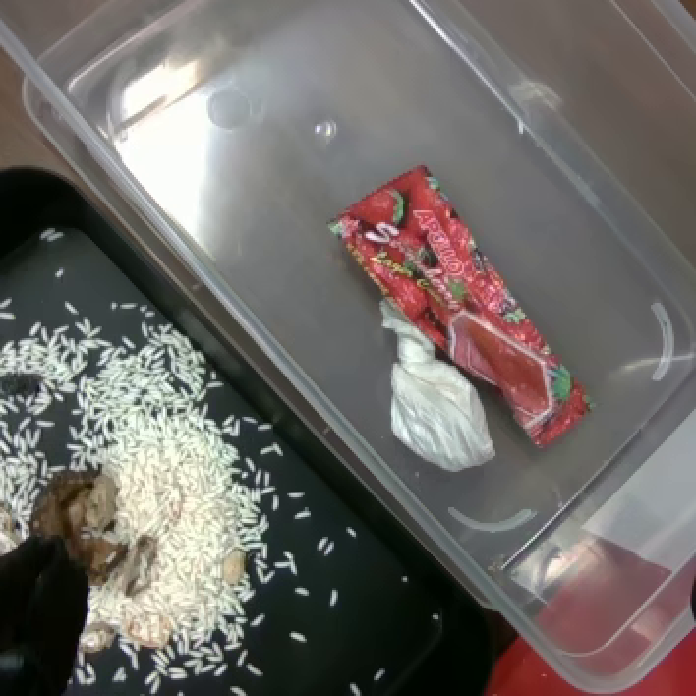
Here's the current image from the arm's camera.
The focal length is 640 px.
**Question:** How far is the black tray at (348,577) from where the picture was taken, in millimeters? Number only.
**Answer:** 277

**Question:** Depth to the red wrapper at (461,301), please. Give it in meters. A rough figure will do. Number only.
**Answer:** 0.28

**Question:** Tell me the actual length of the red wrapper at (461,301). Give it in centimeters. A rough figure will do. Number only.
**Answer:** 14

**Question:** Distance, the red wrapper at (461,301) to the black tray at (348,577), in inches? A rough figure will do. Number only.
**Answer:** 5

